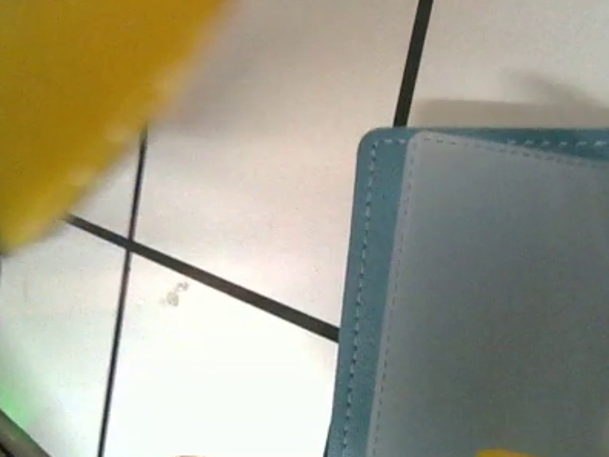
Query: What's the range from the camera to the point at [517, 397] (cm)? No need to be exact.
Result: 11
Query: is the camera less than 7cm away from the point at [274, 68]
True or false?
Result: false
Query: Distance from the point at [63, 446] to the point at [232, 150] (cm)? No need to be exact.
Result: 15
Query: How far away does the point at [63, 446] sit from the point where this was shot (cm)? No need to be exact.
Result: 24
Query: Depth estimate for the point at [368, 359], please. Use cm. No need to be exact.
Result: 14
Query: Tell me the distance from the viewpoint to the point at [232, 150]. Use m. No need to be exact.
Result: 0.18
